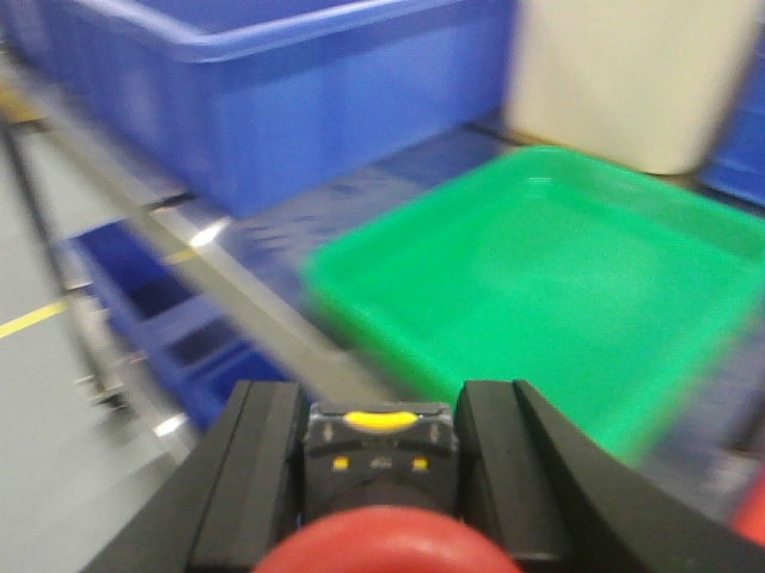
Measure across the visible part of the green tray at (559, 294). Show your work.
True size ≈ 27.2 cm
Edge pixels: (360, 229), (723, 348)
Size in the image = √((723 - 360)² + (348 - 229)²) = 382 px
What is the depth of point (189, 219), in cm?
52.7
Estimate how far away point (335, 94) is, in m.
0.55
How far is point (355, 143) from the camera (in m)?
0.61
